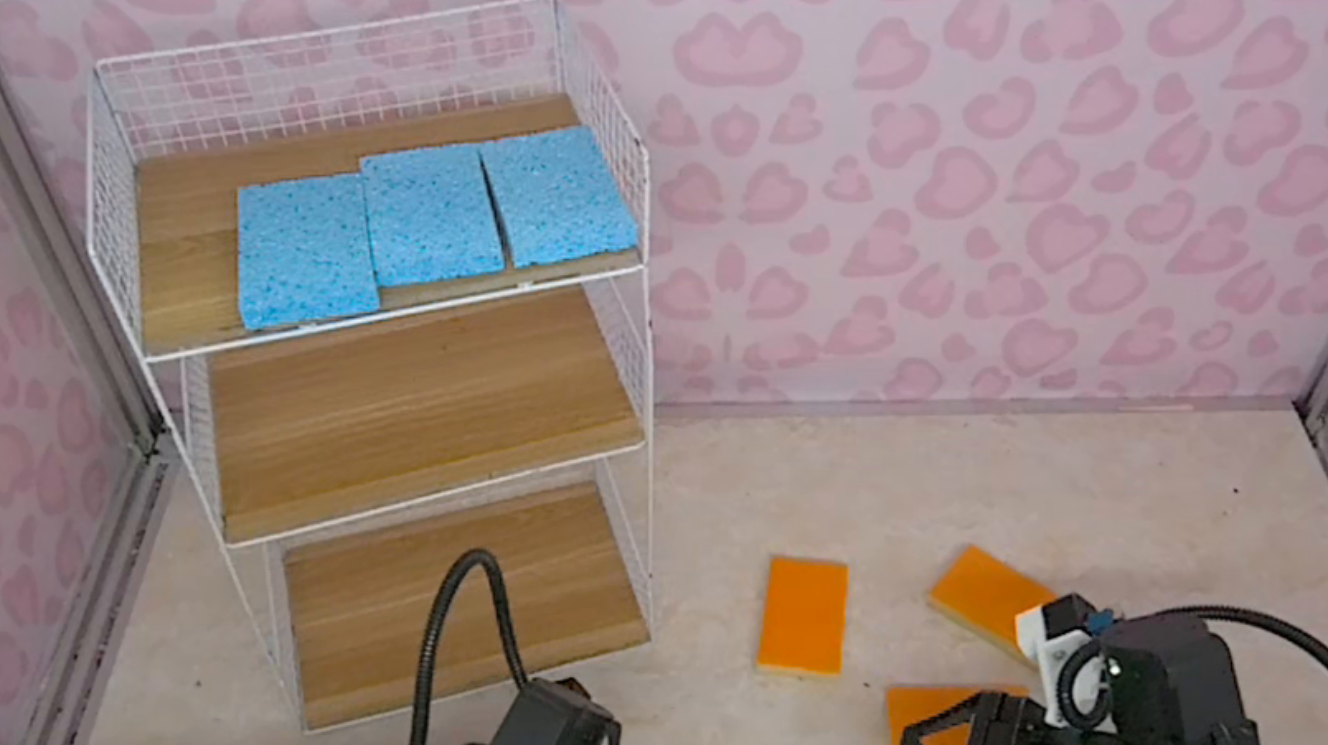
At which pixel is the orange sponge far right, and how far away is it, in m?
(979, 587), 1.086 m
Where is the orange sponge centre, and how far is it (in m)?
(946, 742), 0.815 m
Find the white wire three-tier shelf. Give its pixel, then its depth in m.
(393, 272), 0.718 m
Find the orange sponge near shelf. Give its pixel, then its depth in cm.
(804, 604), 107.3 cm
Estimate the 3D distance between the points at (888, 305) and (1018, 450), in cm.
19.3
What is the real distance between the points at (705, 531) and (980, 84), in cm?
44.8
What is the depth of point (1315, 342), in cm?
121.1
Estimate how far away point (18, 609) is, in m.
1.07
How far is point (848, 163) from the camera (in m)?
1.06
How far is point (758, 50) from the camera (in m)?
0.98
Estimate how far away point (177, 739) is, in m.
1.01
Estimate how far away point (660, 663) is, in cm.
104.8
